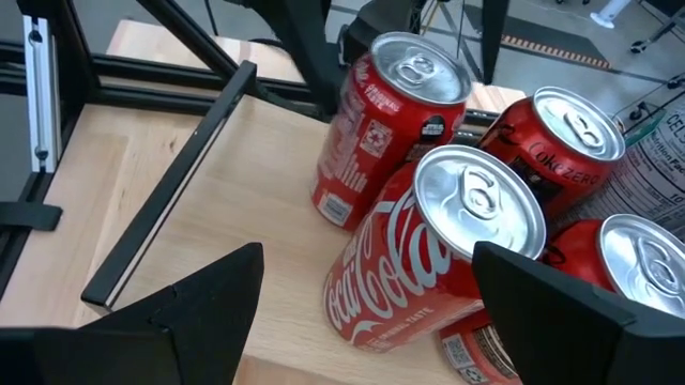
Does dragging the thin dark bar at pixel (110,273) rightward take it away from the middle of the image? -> no
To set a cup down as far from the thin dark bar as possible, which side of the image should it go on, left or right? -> right
